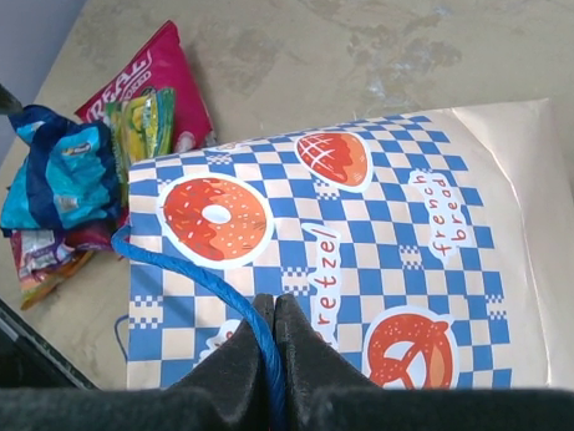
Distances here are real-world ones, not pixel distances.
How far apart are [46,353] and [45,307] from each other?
6.4 cm

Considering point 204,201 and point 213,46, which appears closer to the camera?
point 204,201

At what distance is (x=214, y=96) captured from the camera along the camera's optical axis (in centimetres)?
63.2

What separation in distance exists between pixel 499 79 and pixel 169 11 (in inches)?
18.15

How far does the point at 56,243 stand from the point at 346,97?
1.294 feet

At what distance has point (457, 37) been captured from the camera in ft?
1.70

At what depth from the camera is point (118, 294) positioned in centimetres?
61.2

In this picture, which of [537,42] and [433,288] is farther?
[537,42]

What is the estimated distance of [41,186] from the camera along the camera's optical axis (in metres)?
0.56

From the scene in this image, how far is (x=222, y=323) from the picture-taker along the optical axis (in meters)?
0.18

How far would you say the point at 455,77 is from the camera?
50.7 cm

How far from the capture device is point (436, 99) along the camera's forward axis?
50.9 centimetres

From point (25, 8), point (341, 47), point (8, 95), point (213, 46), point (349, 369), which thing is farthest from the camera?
point (25, 8)

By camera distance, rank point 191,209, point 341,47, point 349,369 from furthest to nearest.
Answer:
1. point 341,47
2. point 191,209
3. point 349,369

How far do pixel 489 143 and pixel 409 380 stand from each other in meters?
0.15

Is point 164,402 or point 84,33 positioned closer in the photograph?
point 164,402

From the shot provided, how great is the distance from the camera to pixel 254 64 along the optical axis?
0.62 m

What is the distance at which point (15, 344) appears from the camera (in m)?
0.65

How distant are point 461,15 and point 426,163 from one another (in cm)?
34.4

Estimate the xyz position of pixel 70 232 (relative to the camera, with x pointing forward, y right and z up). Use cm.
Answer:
(59.8, -26.8, -2.1)

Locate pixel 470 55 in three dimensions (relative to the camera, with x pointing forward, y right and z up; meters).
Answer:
(0.507, 0.185, 0.161)

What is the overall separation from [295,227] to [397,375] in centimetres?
7.5

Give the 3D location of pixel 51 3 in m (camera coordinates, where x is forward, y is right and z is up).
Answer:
(0.778, -0.370, 0.333)
